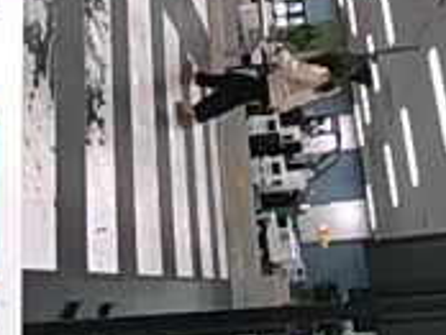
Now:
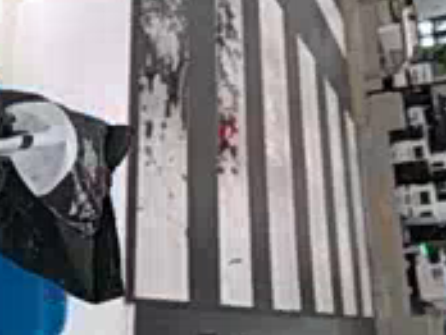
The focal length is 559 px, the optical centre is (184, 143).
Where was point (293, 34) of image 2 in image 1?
[159, 8]
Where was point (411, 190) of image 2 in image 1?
[264, 161]
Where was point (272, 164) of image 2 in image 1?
[138, 136]
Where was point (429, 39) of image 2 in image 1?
[283, 19]
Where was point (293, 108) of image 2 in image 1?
[158, 81]
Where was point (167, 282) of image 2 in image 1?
[35, 252]
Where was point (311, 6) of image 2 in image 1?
out of view
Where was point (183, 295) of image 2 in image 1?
[50, 264]
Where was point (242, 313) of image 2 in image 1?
[107, 279]
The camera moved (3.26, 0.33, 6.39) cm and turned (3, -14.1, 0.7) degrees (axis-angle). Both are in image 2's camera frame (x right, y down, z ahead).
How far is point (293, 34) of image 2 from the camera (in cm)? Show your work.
Match in image 1: (159, 8)
Lens distortion: small
Without the rotation = (159, 8) rotated by (-3, 14.1, -0.7) degrees = (296, 36)
Parallax in x = 296 - 293 = 3 px, too small to triangulate
Estimated depth ≈ 443.4 cm
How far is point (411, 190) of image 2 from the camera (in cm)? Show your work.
Match in image 1: (264, 161)
Lens distortion: small
Without the rotation = (264, 161) rotated by (-3, 14.1, -0.7) degrees = (414, 191)
Parallax in x = 414 - 411 = 3 px, too small to triangulate
Estimated depth ≈ 751.5 cm
